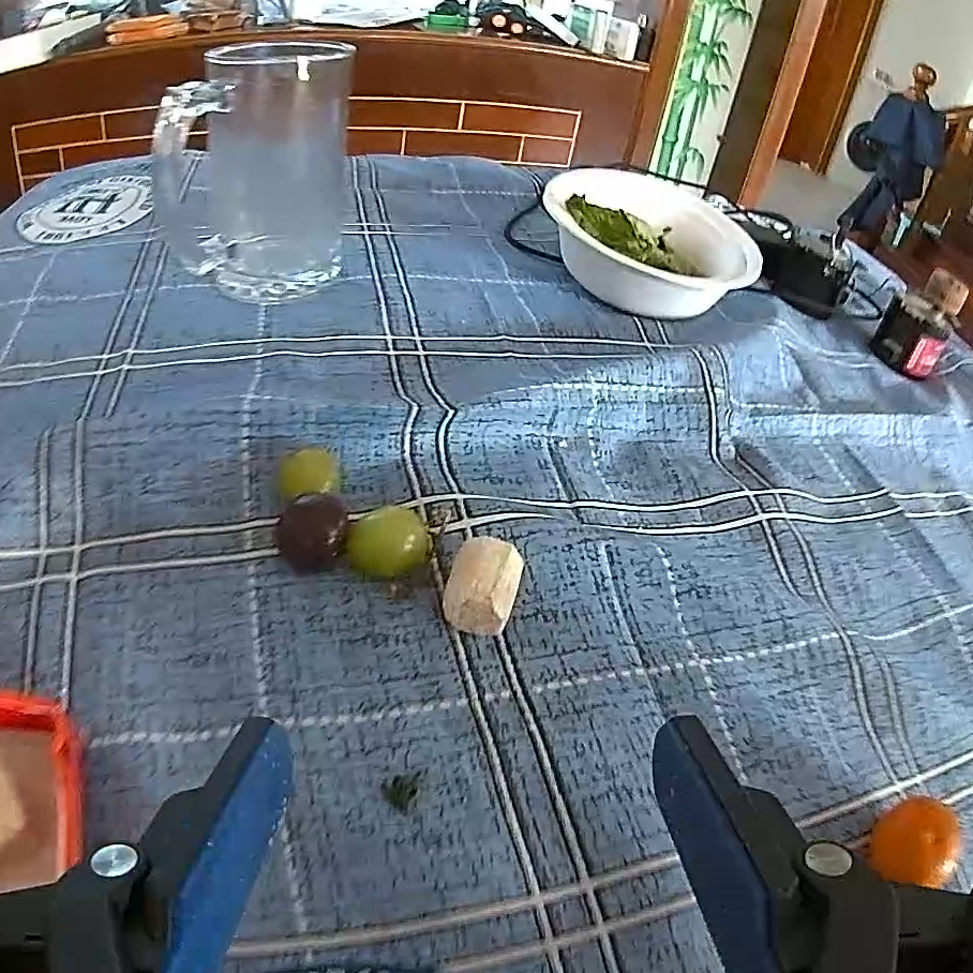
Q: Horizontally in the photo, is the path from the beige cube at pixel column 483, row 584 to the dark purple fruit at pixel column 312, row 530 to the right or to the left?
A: Left.
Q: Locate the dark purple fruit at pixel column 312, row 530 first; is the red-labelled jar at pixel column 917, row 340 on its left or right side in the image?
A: Right.
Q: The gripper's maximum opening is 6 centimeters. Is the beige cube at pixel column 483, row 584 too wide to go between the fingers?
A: No.
